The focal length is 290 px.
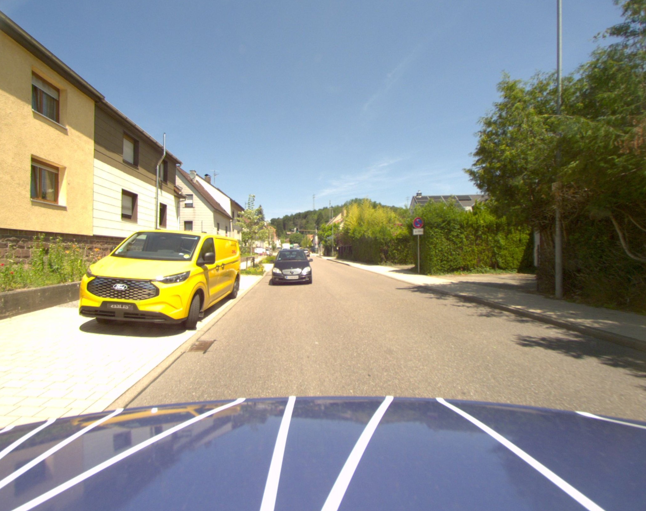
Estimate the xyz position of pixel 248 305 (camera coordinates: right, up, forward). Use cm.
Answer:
(-235, -153, 862)

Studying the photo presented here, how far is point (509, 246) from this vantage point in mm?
14928

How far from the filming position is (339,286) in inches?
494

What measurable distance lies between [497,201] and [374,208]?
24932 millimetres

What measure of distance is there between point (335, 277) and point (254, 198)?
278 inches

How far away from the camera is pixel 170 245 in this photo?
6659 millimetres

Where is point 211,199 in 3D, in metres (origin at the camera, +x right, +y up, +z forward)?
(-13.32, 6.60, 32.68)

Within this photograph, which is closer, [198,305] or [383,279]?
[198,305]

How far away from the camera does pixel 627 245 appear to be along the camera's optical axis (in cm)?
684

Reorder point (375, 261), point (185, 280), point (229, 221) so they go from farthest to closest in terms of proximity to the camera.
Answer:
point (229, 221), point (375, 261), point (185, 280)

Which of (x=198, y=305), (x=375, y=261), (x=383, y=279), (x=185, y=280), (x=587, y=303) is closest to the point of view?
(x=185, y=280)

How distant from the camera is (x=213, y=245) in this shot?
660 cm

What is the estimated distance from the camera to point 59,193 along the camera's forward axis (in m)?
9.31

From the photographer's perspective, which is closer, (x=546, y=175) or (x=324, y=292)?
(x=546, y=175)

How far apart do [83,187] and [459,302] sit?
45.6 ft

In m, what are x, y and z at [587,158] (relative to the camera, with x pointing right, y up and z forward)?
(5.20, 1.93, 6.35)

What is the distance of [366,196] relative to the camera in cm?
3151

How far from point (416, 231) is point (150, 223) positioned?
14840mm

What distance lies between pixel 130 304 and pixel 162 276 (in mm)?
658

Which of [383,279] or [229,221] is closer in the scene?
[383,279]

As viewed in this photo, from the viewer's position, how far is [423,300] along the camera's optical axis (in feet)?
30.4

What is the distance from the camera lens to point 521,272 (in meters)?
15.1

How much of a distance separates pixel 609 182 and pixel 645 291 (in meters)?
2.32
